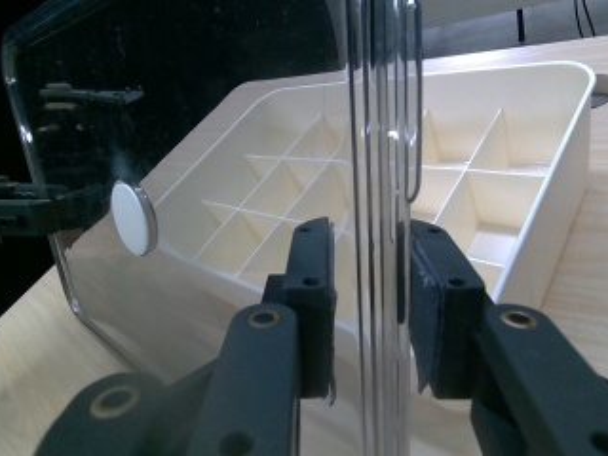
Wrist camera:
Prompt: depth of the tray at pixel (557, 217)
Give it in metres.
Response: 0.203 m

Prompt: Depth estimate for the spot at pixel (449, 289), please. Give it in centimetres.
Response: 7.3 cm

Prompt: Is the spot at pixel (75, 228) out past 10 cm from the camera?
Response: Yes

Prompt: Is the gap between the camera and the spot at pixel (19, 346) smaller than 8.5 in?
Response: No

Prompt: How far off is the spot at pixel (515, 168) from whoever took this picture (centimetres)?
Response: 28.8 cm

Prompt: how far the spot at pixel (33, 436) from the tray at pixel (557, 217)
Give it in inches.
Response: 16.7 in

